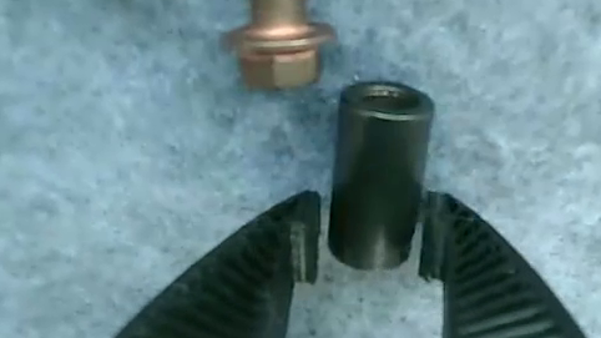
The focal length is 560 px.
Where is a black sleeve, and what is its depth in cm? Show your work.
Location: (382, 167)
Opposite edges: (372, 268), (388, 81)
Size in the image = √((388 - 372)² + (268 - 81)²) = 188 px
Real size ≈ 3.7 cm
Depth = focal length · real size / size in the image = 560 · 3.7 / 188 = 11.0 cm
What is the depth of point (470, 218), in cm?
10.9
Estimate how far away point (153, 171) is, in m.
0.121
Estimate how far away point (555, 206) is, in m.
0.122
